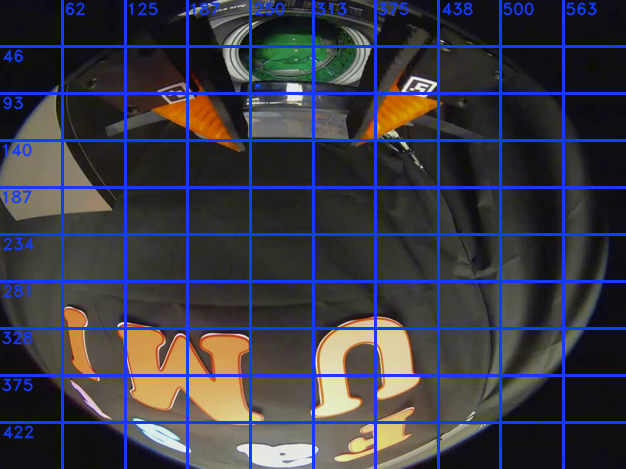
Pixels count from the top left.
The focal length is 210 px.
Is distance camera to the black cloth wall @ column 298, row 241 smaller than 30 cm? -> nope
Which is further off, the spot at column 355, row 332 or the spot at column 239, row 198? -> Farther: the spot at column 239, row 198
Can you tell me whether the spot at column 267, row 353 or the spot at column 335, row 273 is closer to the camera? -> The spot at column 267, row 353 sits closer.
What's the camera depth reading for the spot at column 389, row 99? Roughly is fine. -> Estimated at 8 cm.
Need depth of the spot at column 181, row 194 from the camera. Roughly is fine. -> About 57 cm.
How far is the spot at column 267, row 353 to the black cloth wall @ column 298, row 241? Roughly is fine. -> Just about 35 cm.
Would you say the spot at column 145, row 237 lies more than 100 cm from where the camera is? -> nope
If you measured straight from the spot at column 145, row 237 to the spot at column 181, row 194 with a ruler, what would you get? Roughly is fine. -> Best guess: 20 cm.
